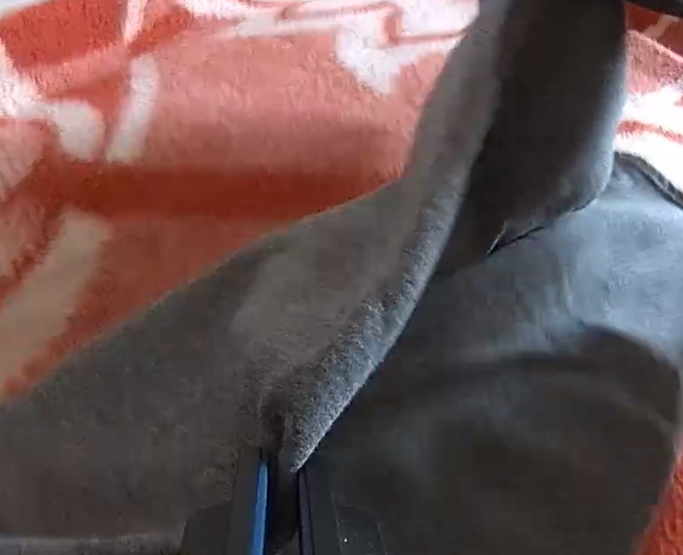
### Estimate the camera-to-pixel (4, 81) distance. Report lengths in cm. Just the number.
34.7

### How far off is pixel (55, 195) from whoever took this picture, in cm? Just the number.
28.4

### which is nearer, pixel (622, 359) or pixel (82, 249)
pixel (622, 359)

